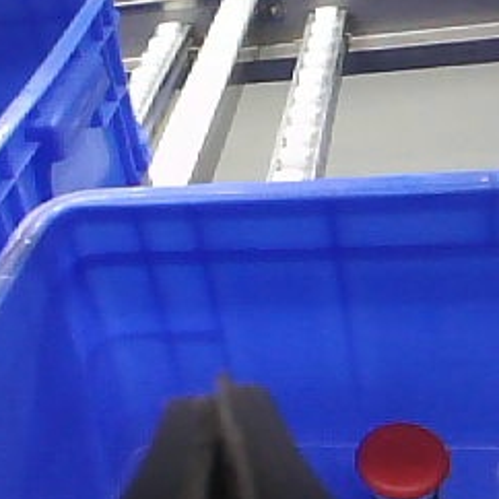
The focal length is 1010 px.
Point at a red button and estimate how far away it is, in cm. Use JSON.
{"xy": [403, 460], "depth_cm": 42.7}
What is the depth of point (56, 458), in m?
0.472
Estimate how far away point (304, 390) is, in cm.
51.9
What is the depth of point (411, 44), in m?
1.090
